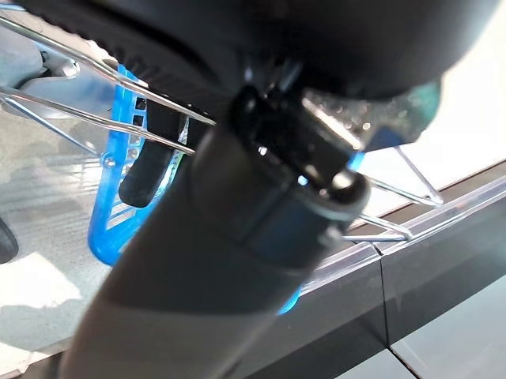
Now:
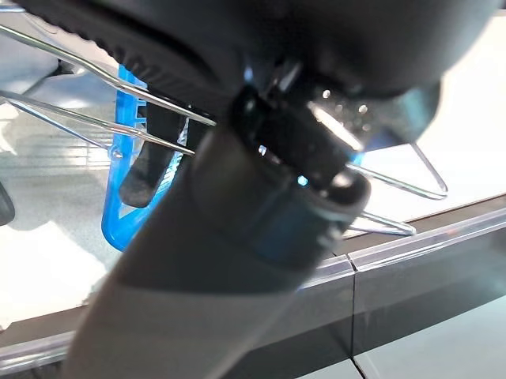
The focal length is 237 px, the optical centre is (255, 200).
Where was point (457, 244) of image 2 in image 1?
[477, 213]
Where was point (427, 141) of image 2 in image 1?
hidden
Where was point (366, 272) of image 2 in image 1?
[392, 254]
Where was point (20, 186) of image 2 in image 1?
[21, 217]
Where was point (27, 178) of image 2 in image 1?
[26, 207]
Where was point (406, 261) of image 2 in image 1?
[430, 238]
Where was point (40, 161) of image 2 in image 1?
[38, 188]
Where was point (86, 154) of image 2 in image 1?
[86, 173]
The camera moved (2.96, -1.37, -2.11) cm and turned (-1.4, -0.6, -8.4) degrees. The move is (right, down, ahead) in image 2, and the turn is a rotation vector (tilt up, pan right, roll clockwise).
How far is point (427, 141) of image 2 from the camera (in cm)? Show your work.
Match in image 1: hidden, so can't triangulate
Depth by eye ~ 62.2 cm
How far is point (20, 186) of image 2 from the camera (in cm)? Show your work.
Match in image 1: (21, 217)
Lens distortion: small
With the camera's turn undone = (21, 217) rotated by (1.4, 0.6, 8.4) degrees = (26, 177)
Parallax in y = 177 - 186 = -9 px, too small to triangulate
Depth by eye ~ 41.5 cm
